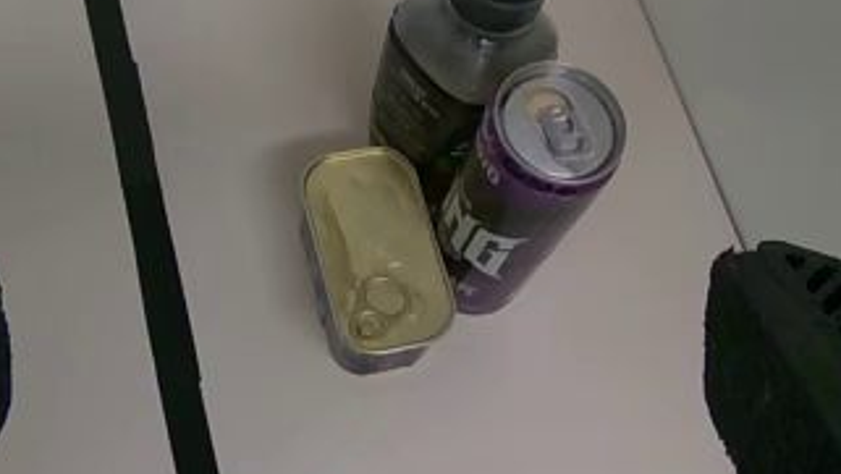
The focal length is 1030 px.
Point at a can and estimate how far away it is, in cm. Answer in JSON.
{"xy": [554, 132], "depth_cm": 40.1}
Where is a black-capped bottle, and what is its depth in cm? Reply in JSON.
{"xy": [472, 24], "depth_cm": 42.0}
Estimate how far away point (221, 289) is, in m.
0.505
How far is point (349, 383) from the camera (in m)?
0.498
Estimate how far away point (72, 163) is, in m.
0.517
